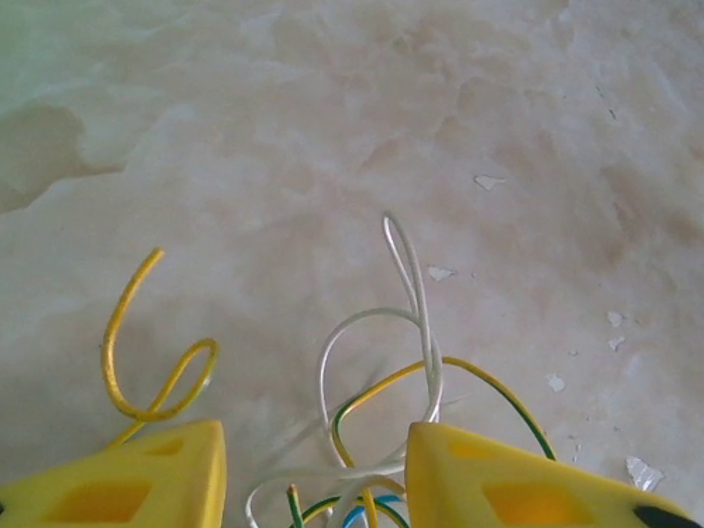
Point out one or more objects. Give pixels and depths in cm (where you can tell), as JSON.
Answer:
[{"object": "table", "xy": [294, 89], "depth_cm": 18.9}, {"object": "tangled cables", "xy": [380, 361]}]

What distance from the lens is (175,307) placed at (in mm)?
139

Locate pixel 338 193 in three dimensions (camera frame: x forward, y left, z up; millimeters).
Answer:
(180, 4, 23)

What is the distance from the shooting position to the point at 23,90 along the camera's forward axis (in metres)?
0.142

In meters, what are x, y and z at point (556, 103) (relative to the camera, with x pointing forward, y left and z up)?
(0.265, -0.096, 0.076)

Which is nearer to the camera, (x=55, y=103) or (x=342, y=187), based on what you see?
(x=55, y=103)

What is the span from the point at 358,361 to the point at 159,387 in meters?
0.056

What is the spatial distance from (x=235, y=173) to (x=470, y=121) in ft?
0.361

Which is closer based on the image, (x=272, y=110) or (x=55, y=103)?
(x=55, y=103)

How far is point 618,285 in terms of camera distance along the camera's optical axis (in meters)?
0.230

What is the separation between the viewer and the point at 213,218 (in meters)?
0.154

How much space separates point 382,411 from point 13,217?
4.26 inches

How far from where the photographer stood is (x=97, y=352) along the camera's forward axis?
12.6cm

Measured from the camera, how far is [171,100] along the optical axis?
16.3 centimetres

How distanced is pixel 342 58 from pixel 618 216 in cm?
14.0

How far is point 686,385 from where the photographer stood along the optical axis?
0.225m

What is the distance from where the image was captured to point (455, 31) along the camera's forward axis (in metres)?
0.251

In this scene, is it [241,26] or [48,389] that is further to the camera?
[241,26]
